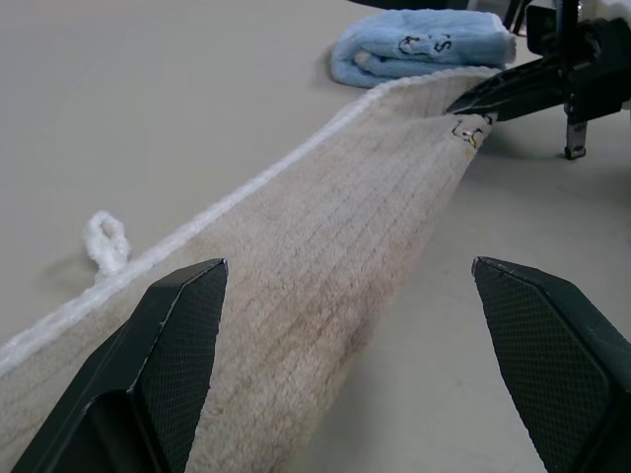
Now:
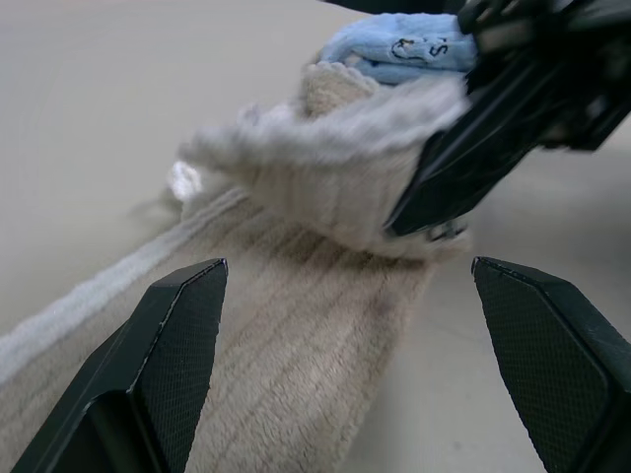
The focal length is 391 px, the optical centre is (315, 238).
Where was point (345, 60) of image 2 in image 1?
[355, 57]
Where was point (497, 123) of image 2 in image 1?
moved
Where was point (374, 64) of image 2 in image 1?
[382, 60]
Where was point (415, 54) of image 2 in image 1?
[421, 50]
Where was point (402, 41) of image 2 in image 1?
[408, 39]
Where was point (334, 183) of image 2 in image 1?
moved
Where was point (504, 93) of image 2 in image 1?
moved
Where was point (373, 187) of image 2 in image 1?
moved
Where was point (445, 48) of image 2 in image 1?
[448, 44]
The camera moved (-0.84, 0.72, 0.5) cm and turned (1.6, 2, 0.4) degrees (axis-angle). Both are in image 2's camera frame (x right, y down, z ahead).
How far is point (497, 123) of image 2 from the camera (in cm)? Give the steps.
Match in image 1: it moved, so can't triangulate
Estimated depth ≈ 11.6 cm
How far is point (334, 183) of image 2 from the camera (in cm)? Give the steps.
Match in image 1: it moved, so can't triangulate
Estimated depth ≈ 12.4 cm
